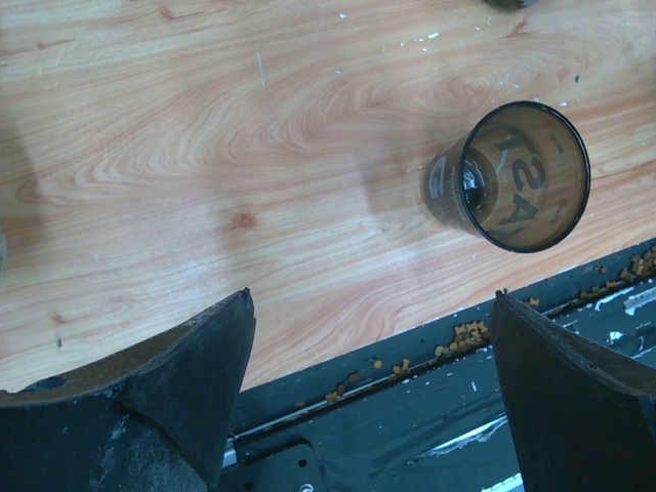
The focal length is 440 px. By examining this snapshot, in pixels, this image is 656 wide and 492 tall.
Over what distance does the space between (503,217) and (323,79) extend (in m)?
0.163

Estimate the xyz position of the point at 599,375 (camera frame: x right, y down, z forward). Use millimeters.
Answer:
(50, 24, 76)

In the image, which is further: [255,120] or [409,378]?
[409,378]

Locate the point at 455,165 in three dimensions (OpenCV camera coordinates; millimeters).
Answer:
(73, -46, 245)

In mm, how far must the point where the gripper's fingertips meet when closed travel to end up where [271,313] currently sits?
184

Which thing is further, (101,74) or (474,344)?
(474,344)

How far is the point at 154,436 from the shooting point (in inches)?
3.28

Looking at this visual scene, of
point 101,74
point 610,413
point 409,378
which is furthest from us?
point 409,378

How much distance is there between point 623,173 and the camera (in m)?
0.365

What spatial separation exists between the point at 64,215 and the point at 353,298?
0.645 feet

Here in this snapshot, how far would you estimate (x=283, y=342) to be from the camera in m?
0.324

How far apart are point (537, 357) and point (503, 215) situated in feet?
0.747

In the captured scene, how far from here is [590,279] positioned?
38.5 cm

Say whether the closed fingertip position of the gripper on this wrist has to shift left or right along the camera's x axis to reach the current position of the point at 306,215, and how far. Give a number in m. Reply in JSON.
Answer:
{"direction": "left", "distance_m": 0.029}

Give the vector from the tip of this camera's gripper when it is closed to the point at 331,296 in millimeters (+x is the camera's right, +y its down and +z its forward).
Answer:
(-12, 19, 180)

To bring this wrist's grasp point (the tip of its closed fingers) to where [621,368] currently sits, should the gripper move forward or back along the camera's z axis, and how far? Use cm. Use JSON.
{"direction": "back", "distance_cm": 6.8}

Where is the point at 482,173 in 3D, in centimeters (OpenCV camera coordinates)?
(11.9, -5.6, 33.2)

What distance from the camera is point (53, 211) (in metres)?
0.296

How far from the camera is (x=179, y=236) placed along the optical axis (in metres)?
0.309

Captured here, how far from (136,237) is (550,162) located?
277 millimetres

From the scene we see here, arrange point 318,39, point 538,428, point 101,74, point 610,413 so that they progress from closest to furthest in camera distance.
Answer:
point 610,413 < point 538,428 < point 101,74 < point 318,39

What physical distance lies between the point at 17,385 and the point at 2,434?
30.2cm

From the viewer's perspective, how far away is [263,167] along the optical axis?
1.033 feet

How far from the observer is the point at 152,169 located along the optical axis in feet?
0.997

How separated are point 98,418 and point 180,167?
0.259 meters

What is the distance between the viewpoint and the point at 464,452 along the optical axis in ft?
1.147
